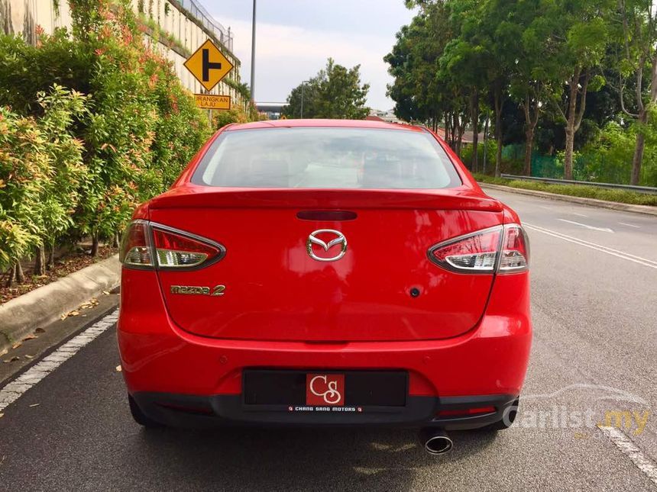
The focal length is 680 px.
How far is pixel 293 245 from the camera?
2551 mm

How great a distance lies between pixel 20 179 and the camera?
4797mm

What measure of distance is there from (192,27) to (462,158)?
36967mm

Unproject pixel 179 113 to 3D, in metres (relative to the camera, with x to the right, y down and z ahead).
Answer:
(-2.45, -2.19, 11.22)

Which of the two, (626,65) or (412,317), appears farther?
(626,65)

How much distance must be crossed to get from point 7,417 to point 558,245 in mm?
9610

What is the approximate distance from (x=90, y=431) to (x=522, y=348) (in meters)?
2.09

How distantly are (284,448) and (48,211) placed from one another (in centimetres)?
348

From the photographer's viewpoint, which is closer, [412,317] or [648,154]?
[412,317]

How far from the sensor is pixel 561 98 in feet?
137

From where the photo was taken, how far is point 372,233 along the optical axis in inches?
101

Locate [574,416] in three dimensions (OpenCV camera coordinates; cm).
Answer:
(132, 92, 365)

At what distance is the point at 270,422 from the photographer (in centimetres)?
261

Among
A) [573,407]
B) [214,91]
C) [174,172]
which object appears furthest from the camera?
[214,91]

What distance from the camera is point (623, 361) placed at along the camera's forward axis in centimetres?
474

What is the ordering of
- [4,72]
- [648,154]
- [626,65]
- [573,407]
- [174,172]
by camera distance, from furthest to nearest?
1. [648,154]
2. [626,65]
3. [174,172]
4. [4,72]
5. [573,407]

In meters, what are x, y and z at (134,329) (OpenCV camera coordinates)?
(-0.76, 0.33, 2.68)

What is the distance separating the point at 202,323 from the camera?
2.60m

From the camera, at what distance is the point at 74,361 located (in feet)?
14.6

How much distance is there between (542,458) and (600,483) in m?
0.30

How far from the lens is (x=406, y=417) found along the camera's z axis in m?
2.60

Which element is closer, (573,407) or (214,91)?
(573,407)

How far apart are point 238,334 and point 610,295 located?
18.4 ft
